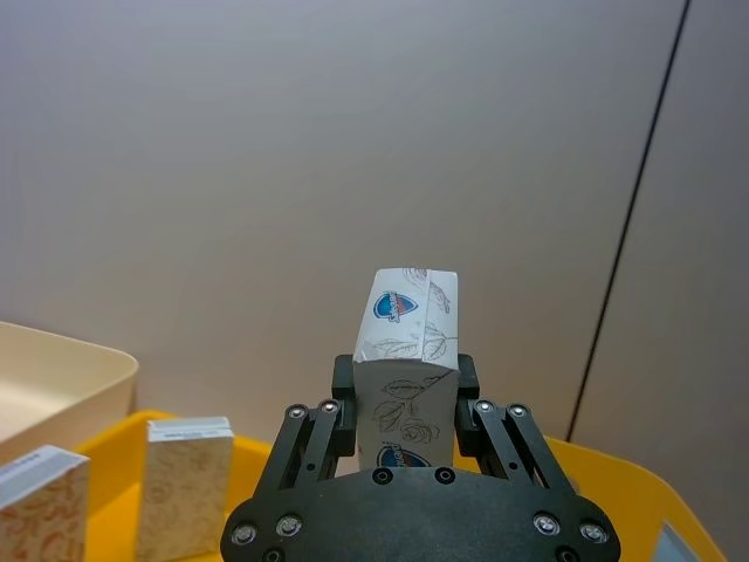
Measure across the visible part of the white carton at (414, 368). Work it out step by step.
True size ≈ 3.4 cm
Endpoints: (354, 368), (457, 368)
Size in the image = 457 − 354 = 103 px
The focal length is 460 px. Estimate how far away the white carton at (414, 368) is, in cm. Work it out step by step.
Depth = focal length × true size ÷ size in the image = 460 × 3.4 ÷ 103 = 15.2 cm
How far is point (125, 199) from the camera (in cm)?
50.0
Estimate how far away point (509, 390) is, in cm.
44.4
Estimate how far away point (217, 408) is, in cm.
51.1
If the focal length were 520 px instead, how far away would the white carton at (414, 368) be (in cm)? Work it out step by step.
Depth = focal length × true size ÷ size in the image = 520 × 3.4 ÷ 103 = 17.2 cm
